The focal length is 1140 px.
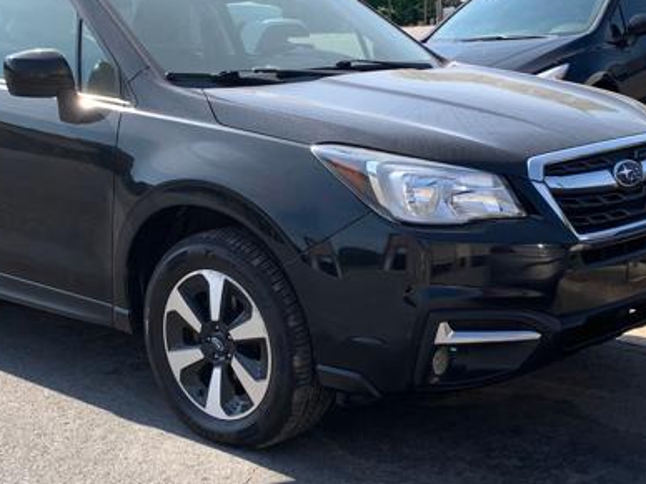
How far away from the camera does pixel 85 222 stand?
4.34 meters

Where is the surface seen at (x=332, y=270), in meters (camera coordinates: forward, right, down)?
(3.61, 0.03, 0.09)

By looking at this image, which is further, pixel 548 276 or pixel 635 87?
pixel 635 87

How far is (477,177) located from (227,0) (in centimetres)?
166

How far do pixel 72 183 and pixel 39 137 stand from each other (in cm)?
27

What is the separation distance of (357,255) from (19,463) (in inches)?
58.5

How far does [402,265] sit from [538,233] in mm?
439

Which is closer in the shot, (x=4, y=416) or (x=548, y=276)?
(x=548, y=276)

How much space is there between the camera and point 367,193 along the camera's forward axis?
360cm

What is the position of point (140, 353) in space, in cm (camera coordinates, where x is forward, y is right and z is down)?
(521, -84, 51)

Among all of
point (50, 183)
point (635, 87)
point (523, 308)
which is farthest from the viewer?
point (635, 87)

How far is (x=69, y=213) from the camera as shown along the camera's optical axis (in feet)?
14.4

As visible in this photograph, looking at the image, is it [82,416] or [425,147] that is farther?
[82,416]

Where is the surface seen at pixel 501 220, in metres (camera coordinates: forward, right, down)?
(3.57, 0.55, -0.07)

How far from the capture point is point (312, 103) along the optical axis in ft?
12.9

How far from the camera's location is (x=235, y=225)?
399 centimetres

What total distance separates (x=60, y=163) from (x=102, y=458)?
1152 mm

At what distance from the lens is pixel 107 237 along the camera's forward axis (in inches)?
168

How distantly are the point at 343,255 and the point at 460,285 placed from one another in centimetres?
37

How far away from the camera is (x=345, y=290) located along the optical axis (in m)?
3.60

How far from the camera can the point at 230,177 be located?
384 centimetres

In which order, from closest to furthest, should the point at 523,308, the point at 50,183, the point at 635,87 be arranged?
the point at 523,308 → the point at 50,183 → the point at 635,87

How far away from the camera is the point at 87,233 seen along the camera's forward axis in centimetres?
435
